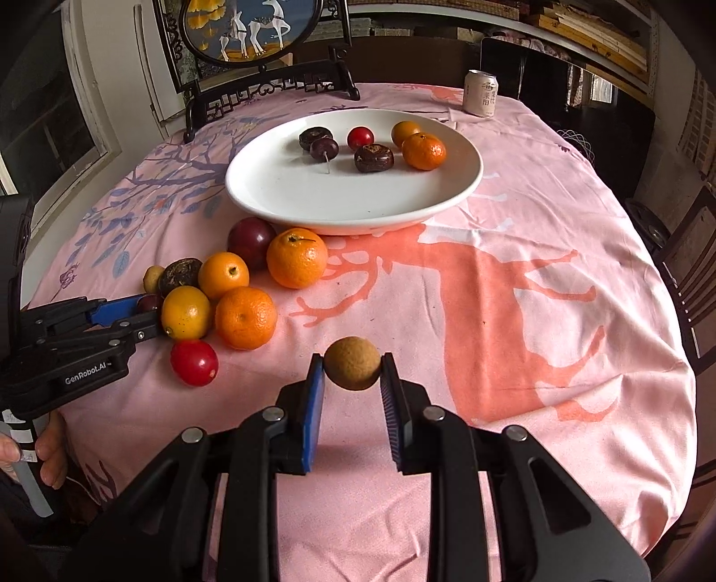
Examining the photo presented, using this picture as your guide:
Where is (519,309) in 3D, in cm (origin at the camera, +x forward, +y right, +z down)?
(16.0, 11.0, 1.1)

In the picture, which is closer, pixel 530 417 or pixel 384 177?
pixel 530 417

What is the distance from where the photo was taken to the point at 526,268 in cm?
17.9

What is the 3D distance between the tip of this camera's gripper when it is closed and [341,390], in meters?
0.022

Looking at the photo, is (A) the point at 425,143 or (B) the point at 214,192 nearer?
(A) the point at 425,143

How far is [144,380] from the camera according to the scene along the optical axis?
0.144 m

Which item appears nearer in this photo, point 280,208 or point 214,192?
point 280,208

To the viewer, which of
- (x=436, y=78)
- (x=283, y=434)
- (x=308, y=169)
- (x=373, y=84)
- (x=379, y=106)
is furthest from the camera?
(x=436, y=78)

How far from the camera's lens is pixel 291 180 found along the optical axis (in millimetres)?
261

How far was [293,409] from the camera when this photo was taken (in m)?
0.081

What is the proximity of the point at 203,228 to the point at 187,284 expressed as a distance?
0.089 m

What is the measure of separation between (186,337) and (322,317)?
0.089m

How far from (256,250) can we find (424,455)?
0.534ft

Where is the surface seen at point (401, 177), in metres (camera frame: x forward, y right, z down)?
(0.249, 0.046, -0.112)

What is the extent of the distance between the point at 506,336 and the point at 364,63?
126.5 centimetres

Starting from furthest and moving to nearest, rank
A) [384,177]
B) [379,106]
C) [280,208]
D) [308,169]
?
[379,106] > [308,169] > [384,177] > [280,208]

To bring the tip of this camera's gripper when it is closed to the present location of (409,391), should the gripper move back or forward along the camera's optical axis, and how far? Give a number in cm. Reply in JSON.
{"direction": "back", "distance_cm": 4.1}

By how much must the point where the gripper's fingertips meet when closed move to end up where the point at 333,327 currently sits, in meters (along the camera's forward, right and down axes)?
(0.038, -0.014, -0.015)

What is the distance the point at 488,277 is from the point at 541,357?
2.67 inches

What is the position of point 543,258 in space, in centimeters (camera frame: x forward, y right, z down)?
(18.3, 15.2, -2.7)

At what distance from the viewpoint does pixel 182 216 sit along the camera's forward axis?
254 millimetres

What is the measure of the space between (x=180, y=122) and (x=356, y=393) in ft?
5.694

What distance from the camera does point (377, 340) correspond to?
160mm

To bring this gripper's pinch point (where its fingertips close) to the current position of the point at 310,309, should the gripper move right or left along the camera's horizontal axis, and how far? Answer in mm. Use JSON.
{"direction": "left", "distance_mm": 29}

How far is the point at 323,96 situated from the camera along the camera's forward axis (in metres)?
0.500

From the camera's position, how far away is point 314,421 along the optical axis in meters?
0.083

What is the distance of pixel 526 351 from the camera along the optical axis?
5.61 inches
